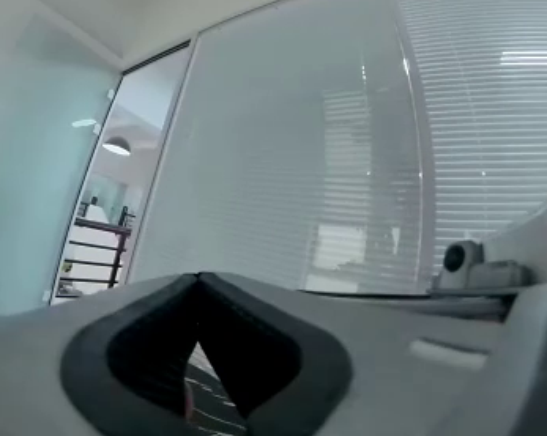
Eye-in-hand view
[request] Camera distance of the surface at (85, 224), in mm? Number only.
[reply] 1687
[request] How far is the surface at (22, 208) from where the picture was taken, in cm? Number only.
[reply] 103
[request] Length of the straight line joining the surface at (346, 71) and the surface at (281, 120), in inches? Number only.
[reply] 12
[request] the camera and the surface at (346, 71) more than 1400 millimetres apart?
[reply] no
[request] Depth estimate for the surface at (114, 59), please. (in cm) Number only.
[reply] 140
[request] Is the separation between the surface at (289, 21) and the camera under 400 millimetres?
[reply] no
